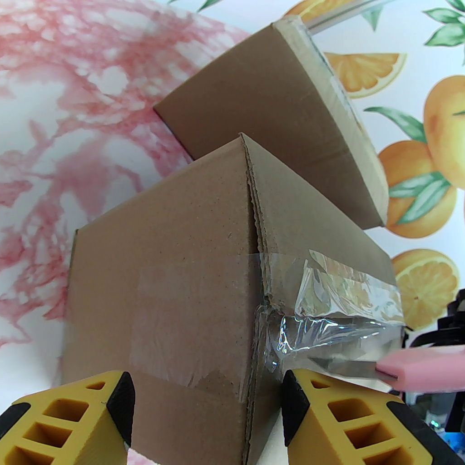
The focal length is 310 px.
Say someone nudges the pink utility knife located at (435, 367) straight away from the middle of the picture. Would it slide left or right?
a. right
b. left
a. right
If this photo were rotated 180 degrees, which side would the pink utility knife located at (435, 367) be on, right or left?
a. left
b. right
a. left
